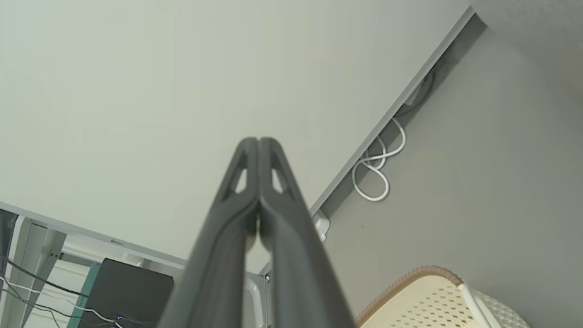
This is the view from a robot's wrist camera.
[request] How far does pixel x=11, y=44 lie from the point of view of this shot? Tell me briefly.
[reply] The distance from the camera to pixel x=11, y=44 is 58cm.
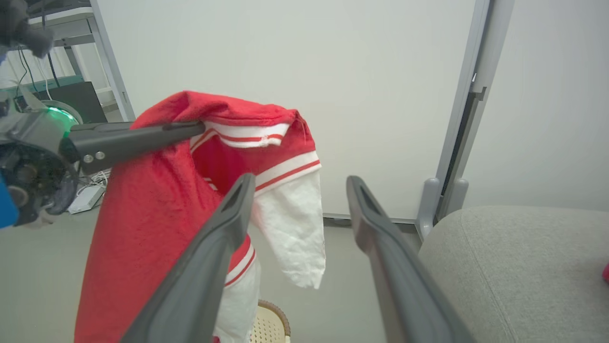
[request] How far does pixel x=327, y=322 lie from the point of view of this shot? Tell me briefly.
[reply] The distance from the camera to pixel x=327, y=322 is 58cm.
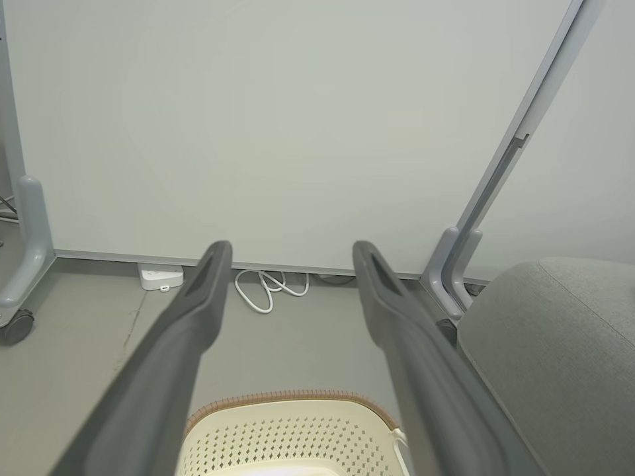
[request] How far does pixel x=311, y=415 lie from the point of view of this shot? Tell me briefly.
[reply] The distance from the camera to pixel x=311, y=415 is 47cm.
